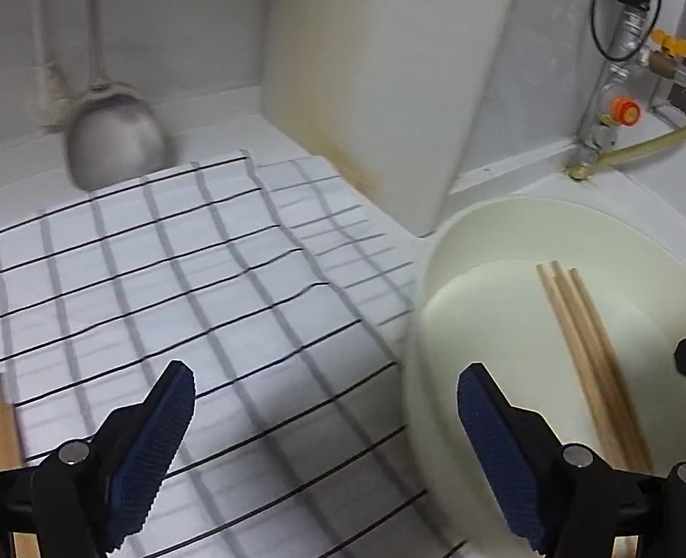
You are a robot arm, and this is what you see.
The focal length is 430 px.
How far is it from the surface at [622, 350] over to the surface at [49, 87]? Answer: Roughly 544 mm.
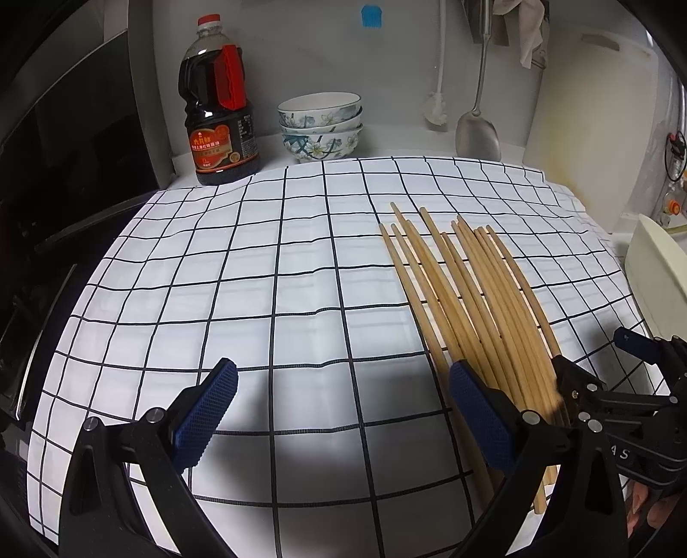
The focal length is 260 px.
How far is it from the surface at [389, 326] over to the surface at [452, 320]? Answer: Roughly 44 mm.
